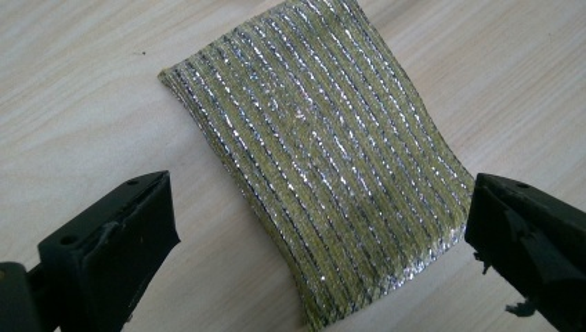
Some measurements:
Question: What's the distance to the spot at pixel column 342, row 26 from the camera position? Report lengths in mm.
Answer: 139 millimeters

Question: Along the viewing direction, how far away is the spot at pixel column 344, row 24? Report lengths in mm.
Answer: 140 millimeters

Question: Depth reading at the spot at pixel column 89, row 94? Report lengths in mm.
Answer: 131 millimeters

Question: Tell me which of the spot at pixel column 259, row 168 and the spot at pixel column 525, row 123 is more distant from the lens.
Answer: The spot at pixel column 525, row 123

Question: I'm wondering how far the spot at pixel column 342, row 26 is from the spot at pixel column 525, row 123. Report lengths in mm.
Answer: 102 millimeters

Question: If I'm looking through this camera, how far away is the spot at pixel column 304, row 62? Report lengths in mm.
Answer: 132 millimeters

